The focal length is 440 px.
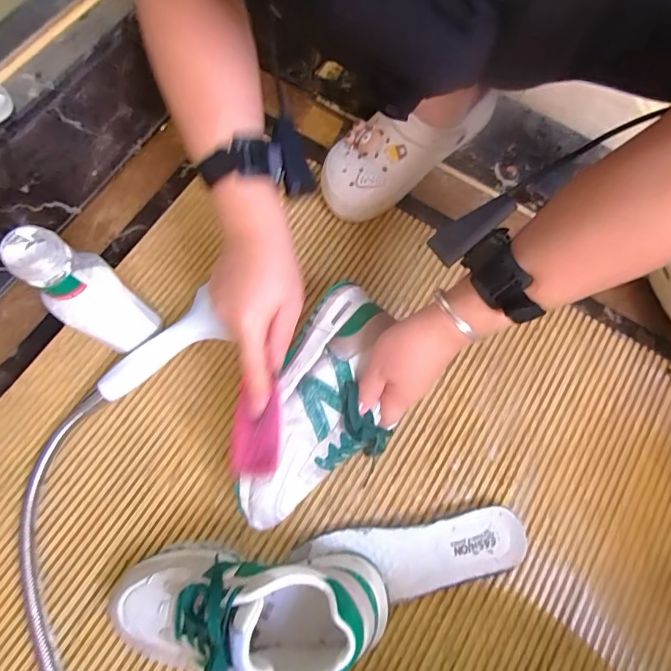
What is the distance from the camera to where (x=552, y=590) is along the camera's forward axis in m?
0.45

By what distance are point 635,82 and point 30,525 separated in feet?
2.37

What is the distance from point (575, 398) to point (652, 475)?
0.353 feet

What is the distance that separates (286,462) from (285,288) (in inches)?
5.98

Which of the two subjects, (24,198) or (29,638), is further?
(24,198)

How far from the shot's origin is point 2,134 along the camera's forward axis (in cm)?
41.6

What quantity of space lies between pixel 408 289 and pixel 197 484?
0.32 meters

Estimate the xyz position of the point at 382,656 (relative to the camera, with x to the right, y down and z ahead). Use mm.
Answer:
(44, 302, 425)

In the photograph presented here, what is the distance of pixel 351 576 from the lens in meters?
0.39

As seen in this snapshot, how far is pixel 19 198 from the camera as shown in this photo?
1.546 ft

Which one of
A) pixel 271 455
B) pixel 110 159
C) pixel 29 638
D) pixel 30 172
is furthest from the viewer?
pixel 110 159

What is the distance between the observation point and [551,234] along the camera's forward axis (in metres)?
0.31

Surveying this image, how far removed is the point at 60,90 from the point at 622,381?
69.2cm

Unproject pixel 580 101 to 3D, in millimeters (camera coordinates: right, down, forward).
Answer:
(339, -325, 608)

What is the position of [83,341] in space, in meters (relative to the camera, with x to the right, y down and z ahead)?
(-0.288, 0.006, 0.494)

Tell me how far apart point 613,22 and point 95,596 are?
714 millimetres

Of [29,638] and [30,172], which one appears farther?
[30,172]

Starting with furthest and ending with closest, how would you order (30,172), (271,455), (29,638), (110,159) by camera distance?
(110,159)
(30,172)
(29,638)
(271,455)

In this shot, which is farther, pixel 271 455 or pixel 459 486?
pixel 459 486

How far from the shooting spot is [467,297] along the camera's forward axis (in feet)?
1.11

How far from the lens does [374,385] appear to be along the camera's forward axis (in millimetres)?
398

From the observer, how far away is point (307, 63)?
0.58m

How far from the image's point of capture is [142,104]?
54.7 cm
